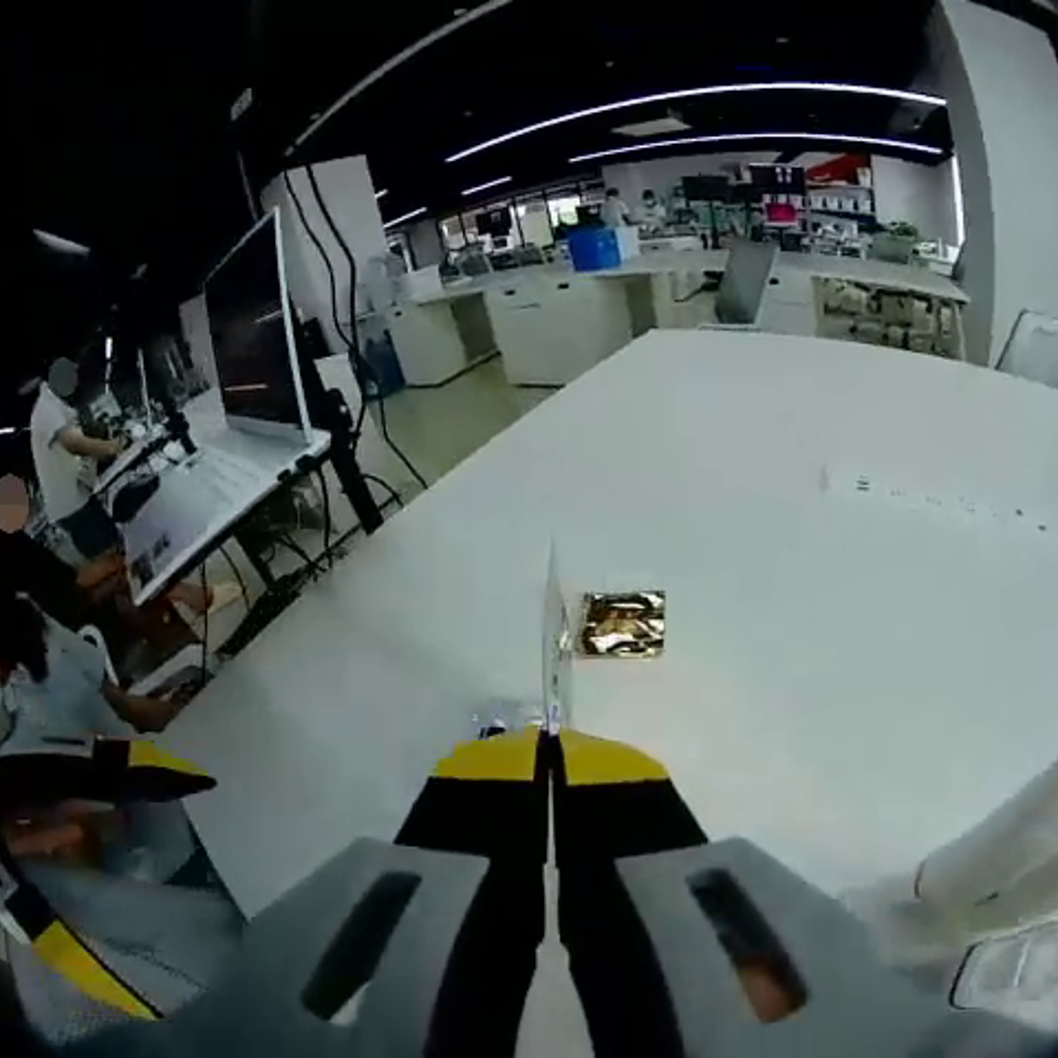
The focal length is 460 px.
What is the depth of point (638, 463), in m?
0.52
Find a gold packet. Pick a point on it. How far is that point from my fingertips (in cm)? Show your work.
Where the fingertips would meet: pixel (592, 718), depth ≈ 12.8 cm
Gold packet: pixel (620, 622), depth ≈ 33.5 cm
Ahead = object depth − fingertip depth = 33.5 − 12.8 = 20.7 cm
Right of the fingertips ≈ 3.8 cm
Down from the fingertips ≈ 1.4 cm
Distance = √(ahead² + right² + down²) = √(20.7² + 3.8² + 1.4²) = 21.1 cm
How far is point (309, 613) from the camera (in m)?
0.42
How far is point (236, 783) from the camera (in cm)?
26.3
